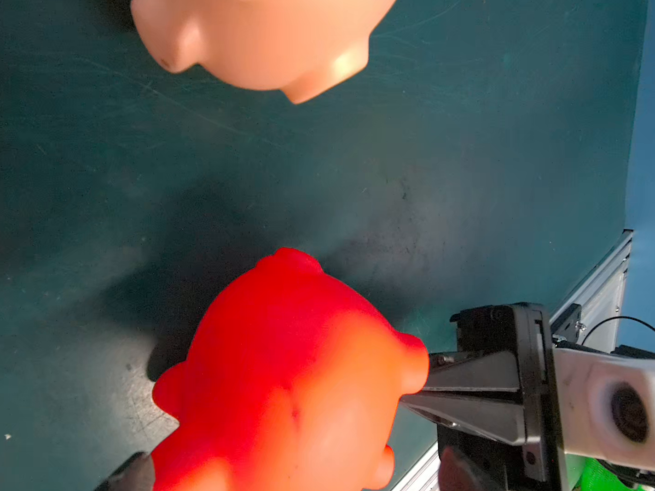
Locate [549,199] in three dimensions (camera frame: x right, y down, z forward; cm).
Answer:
(26.3, -5.0, 40.7)

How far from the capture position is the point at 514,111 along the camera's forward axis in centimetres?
32.8

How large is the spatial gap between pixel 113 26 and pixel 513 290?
43.8 centimetres

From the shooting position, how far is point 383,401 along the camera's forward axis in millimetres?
125

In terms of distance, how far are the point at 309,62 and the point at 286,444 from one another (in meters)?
0.13

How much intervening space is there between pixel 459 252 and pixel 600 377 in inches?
6.37

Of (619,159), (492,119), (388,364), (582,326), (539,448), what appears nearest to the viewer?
(388,364)

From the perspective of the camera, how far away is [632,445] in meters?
0.14

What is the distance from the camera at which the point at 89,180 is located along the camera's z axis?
13.3cm

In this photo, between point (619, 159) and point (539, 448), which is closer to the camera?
point (539, 448)

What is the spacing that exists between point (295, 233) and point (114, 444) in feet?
0.51

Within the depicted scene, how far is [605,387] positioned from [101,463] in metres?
0.26

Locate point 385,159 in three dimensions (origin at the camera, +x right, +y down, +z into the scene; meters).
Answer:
(0.041, -0.058, 0.239)

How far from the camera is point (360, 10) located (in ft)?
0.36

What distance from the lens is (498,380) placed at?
0.19 metres

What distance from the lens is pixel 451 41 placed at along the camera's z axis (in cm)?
26.0

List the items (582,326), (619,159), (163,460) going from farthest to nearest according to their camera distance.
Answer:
(582,326) → (619,159) → (163,460)

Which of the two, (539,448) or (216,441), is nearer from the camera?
(216,441)

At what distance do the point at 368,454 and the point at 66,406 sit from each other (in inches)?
5.92

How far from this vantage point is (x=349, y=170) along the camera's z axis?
22.1 cm

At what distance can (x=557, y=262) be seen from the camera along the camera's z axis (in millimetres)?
457

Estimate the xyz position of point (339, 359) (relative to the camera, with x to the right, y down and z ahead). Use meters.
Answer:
(0.004, 0.040, 0.114)
